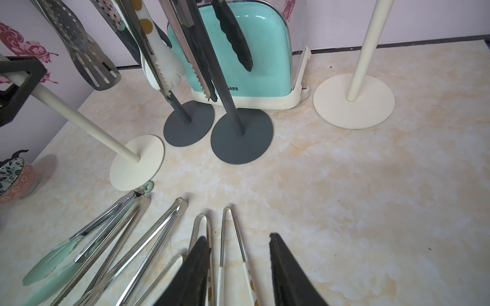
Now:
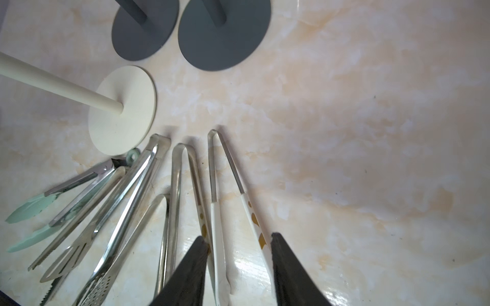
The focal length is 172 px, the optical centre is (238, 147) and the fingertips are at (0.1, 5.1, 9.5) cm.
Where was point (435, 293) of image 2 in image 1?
out of view
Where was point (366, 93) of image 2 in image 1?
[333, 197]
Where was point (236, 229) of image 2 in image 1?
[236, 296]
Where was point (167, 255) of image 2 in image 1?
out of view
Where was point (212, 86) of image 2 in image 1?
[229, 174]
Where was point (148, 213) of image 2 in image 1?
[163, 272]
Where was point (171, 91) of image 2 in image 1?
[199, 172]
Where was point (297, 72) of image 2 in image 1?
[289, 175]
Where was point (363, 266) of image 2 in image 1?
out of view
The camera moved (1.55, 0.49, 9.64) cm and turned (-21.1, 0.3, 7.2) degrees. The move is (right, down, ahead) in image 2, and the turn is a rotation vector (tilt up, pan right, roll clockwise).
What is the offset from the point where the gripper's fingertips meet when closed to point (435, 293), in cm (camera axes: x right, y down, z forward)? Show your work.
In image 1: out of view, so can't triangulate
Depth by eye ≈ 14.2 cm
Right of the camera ≈ 16.2 cm
Down from the camera ≈ 11.3 cm
Offset = (right, down, depth) - fingertips = (16.2, 11.3, 14.2) - (0.1, 5.1, 9.5) = (16.1, 6.2, 4.7) cm
Would closing now pinch that exact spot? no
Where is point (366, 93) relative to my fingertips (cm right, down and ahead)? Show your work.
In image 1: (333, 197)
Lens distortion: small
Corrected for the turn = (333, 197) rotated by (21.1, -0.3, -7.2) degrees = (331, 121)
Disparity in x = 331 - 366 = -35 px
Pixels from centre = 331 - 238 = 93 px
Depth = (focal length · move right - pixels from centre · move ahead) / disparity = (172 · 1.55 - 93 · 9.64) / (-35) = (266.6 - 896.52) / (-35) = -629.92 / (-35) = 18.0 cm
Right of the camera ≈ 13.4 cm
Down from the camera ≈ -5.2 cm
Offset = (right, down, depth) - fingertips = (13.4, -5.2, 18.0) - (0.1, 5.1, 9.5) = (13.3, -10.3, 8.5) cm
Would closing now pinch that exact spot? no
